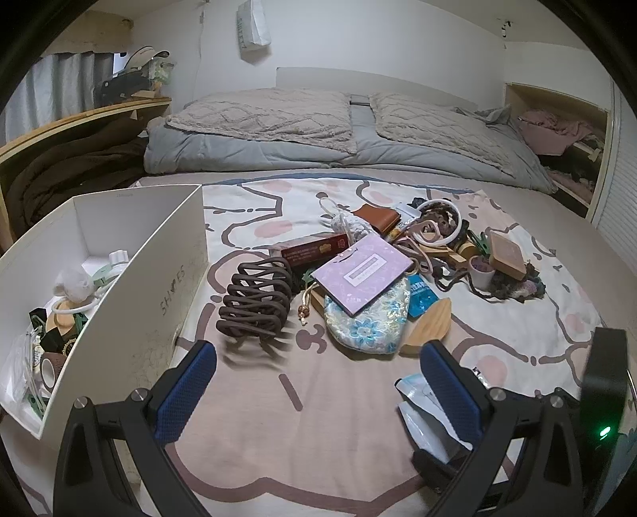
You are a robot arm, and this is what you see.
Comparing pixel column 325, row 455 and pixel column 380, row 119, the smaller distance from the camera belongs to pixel column 325, row 455.
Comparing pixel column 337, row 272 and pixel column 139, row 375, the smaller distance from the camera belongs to pixel column 139, row 375.
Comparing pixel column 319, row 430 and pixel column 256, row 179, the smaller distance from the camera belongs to pixel column 319, row 430.
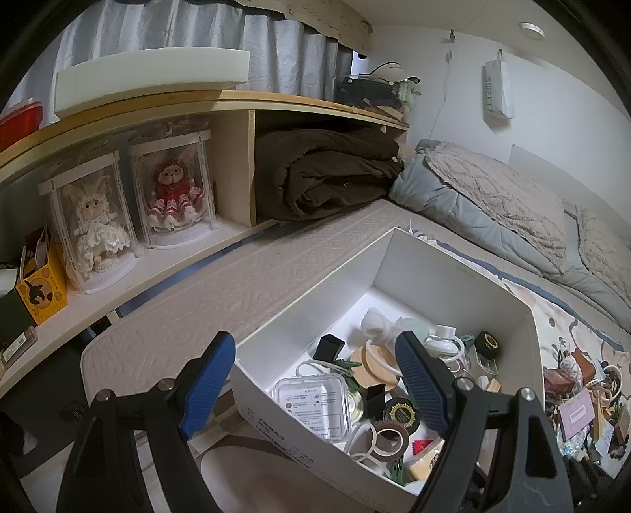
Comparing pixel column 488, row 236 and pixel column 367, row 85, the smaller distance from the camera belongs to pixel column 488, row 236.
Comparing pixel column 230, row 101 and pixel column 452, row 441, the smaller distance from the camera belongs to pixel column 452, row 441.
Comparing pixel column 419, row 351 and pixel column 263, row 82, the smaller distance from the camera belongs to pixel column 419, row 351.
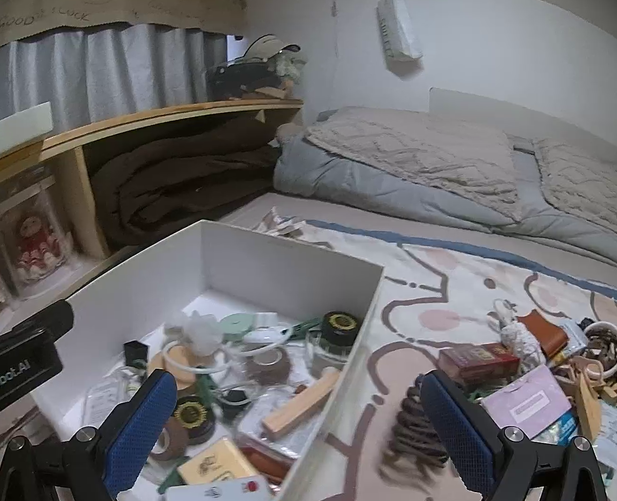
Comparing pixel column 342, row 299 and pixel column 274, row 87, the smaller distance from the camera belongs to pixel column 342, row 299.
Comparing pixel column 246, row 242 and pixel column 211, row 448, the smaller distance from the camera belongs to pixel column 211, row 448.
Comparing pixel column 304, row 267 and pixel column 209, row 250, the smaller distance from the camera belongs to pixel column 304, row 267.
